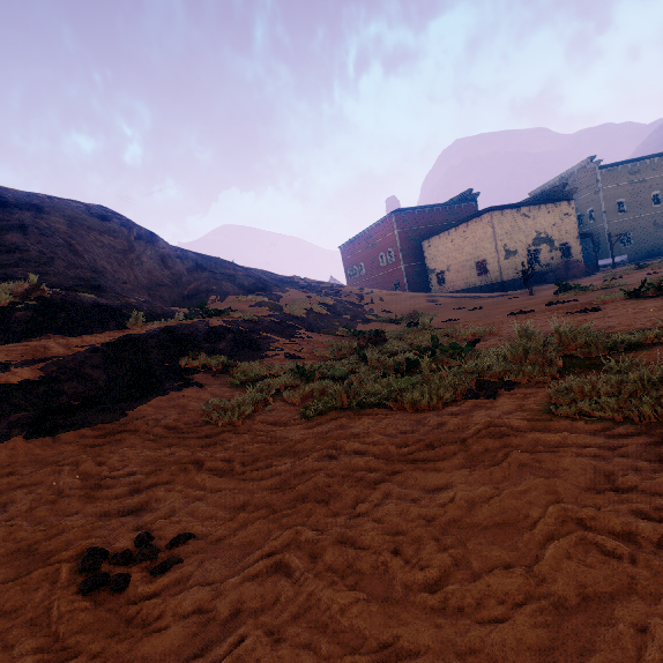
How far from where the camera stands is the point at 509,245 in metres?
33.5

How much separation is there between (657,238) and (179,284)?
52.9 meters

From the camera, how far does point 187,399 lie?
6.06 meters

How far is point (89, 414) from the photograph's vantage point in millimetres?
5091

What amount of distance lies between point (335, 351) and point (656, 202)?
5614cm

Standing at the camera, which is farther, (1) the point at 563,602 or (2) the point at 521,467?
(2) the point at 521,467

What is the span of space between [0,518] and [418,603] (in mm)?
3303

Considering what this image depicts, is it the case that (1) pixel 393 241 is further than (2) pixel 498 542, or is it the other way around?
(1) pixel 393 241

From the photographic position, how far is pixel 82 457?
391 cm

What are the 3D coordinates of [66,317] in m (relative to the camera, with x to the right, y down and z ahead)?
(-6.29, -0.32, 8.56)

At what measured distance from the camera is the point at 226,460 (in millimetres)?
3525

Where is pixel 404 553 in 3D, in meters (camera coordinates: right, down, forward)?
(0.35, 1.08, 1.75)

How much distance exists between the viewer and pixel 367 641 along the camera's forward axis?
1.32 meters

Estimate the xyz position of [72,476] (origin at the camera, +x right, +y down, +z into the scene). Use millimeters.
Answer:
(-2527, 1417, 3451)

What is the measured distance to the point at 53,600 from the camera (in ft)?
5.97

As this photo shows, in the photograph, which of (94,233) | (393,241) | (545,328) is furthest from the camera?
(393,241)

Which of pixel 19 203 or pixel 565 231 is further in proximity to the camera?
pixel 565 231

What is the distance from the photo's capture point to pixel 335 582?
1.63m

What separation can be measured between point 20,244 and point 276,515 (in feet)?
50.2

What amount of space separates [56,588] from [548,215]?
4130 cm

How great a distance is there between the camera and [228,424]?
4700 millimetres

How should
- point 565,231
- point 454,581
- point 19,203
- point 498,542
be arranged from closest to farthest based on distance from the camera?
point 454,581 < point 498,542 < point 19,203 < point 565,231

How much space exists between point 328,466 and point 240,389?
376 centimetres
